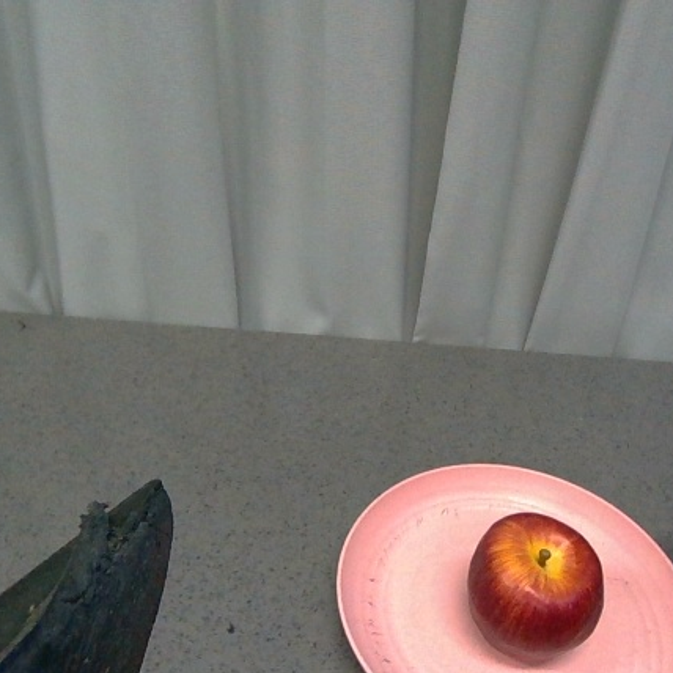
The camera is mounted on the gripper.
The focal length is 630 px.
i wonder if the apple is wider than 3cm
Yes

Looking at this photo, what's the depth of the apple? Reply in plain English.
Looks like 34.8cm.

